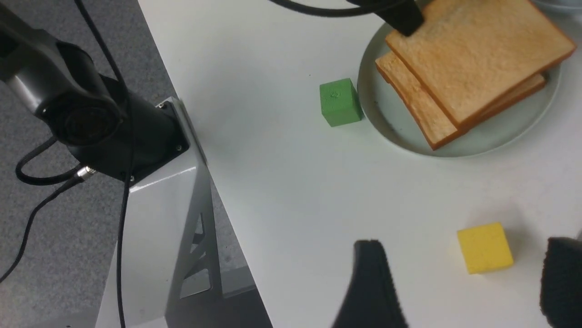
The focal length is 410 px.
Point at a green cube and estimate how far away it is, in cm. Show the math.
Pixel: (340, 103)
Endpoints: (334, 81), (344, 124)
Span in the image = sqrt((344 - 334)^2 + (124 - 81)^2) = 44 px
Physical span ≈ 4.6 cm
Depth = focal length * physical span / span in the image = 410 * 4.6 / 44 = 42.9 cm
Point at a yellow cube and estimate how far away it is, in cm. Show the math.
Pixel: (485, 249)
Endpoints: (480, 226), (491, 270)
Span in the image = sqrt((491 - 480)^2 + (270 - 226)^2) = 45 px
Physical span ≈ 3.6 cm
Depth = focal length * physical span / span in the image = 410 * 3.6 / 45 = 32.8 cm
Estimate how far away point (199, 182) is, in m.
0.510
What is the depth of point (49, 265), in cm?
165.0
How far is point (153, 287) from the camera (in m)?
0.543
